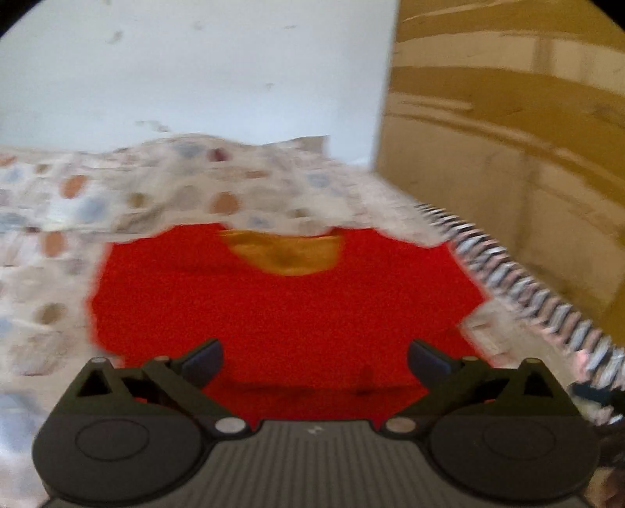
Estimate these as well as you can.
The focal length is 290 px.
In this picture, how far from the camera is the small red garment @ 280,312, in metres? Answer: 0.288 m
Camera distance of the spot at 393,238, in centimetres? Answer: 45.6 cm
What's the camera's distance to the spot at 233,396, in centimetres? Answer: 20.0 cm
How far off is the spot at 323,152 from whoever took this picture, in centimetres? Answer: 116.0 cm
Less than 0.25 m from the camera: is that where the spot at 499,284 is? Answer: No
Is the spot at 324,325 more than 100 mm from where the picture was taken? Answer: Yes
